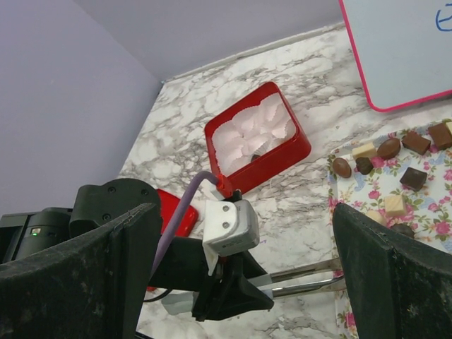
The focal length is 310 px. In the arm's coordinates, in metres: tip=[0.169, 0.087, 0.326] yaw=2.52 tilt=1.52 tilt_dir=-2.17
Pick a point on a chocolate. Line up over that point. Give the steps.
Chocolate: pixel (414, 177)
Where the gripper would land: (386, 321)
Offset right in the picture ≈ 0.085 m
Offset up in the picture ≈ 0.168 m
Picture right, in the arm's axes = (cos(yaw), sin(yaw)) = (cos(2.52), sin(2.52)) = (-0.813, 0.582)
Picture up, in the arm's axes = (-sin(yaw), cos(yaw)) = (-0.582, -0.813)
Move = offset right × picture right + offset up × picture up = 0.085 × (-0.813, 0.582) + 0.168 × (-0.582, -0.813) = (-0.167, -0.087) m
Goal = tip + move = (0.169, 0.087) + (-0.167, -0.087) = (0.002, 0.000) m
Distance to move = √((-0.167)² + (-0.087)²) = 0.188 m
Lined up already (within 0.02 m)? 0.188 ≥ 0.02, so no
